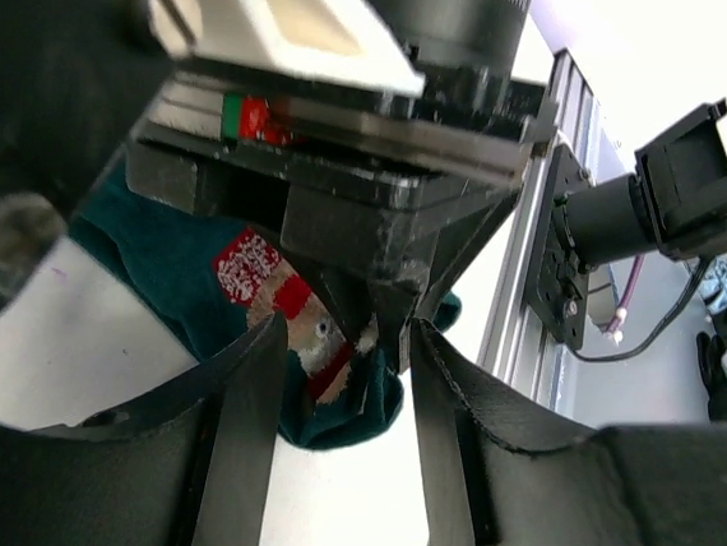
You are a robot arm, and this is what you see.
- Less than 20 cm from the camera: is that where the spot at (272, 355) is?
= Yes.
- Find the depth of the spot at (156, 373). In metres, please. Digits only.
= 0.158
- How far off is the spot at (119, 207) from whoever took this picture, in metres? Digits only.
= 0.160
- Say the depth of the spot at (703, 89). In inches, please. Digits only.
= 22.0
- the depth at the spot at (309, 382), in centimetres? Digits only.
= 18.5
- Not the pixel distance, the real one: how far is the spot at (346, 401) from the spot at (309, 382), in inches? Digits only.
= 1.1
